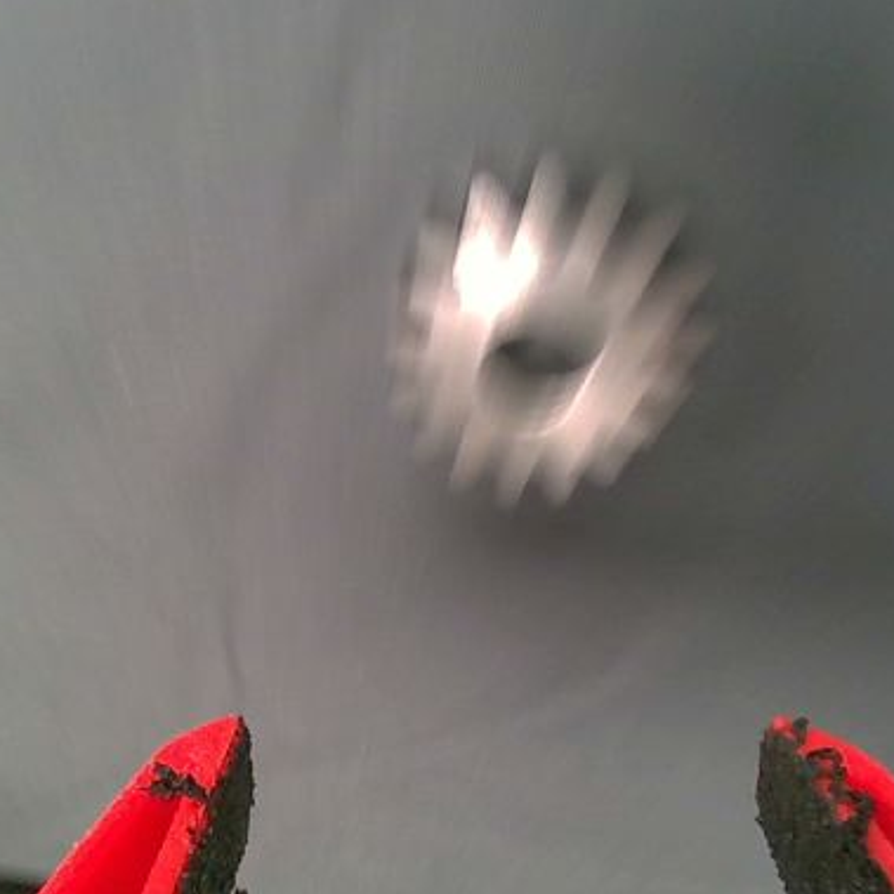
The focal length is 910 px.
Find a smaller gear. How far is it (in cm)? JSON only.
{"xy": [548, 343], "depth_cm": 14.1}
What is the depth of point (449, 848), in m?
0.218
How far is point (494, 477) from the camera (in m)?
0.157
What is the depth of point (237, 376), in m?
0.150
